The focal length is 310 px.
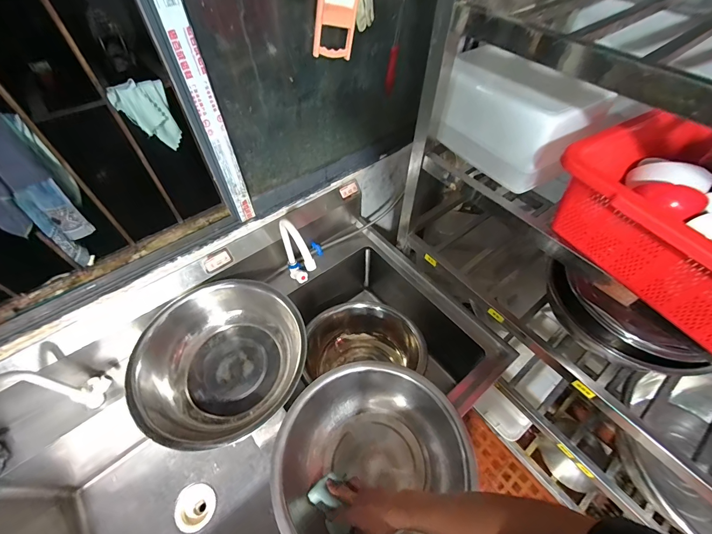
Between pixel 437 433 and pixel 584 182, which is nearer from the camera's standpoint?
pixel 584 182

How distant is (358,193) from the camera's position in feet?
3.474

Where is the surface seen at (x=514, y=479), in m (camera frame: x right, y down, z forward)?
(0.672, 0.904, 1.328)

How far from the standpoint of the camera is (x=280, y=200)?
922 mm

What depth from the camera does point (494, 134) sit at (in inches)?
25.88

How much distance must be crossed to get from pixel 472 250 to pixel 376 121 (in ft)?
1.878

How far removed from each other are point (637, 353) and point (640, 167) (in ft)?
1.299

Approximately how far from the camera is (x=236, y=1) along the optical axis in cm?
58.5

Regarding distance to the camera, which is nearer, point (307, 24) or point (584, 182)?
point (584, 182)

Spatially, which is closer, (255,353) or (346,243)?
(255,353)

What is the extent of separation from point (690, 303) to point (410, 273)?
0.624m

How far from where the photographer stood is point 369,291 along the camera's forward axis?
4.179 feet

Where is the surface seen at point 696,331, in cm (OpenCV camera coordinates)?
(50.9, 9.7, 46.6)

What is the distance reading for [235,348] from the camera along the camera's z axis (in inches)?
33.23

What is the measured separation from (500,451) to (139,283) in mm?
1519

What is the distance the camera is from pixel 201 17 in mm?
551

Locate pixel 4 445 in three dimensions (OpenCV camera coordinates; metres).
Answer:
(-0.797, 0.405, 0.708)

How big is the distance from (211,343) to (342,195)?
1.922 feet

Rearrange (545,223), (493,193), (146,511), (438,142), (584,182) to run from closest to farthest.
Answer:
(584,182) → (545,223) → (493,193) → (438,142) → (146,511)

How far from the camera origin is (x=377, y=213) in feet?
4.018

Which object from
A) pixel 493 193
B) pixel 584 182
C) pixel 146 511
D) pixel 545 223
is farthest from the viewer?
pixel 146 511

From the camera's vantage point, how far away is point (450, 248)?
1230 millimetres

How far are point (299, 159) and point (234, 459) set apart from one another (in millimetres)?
910
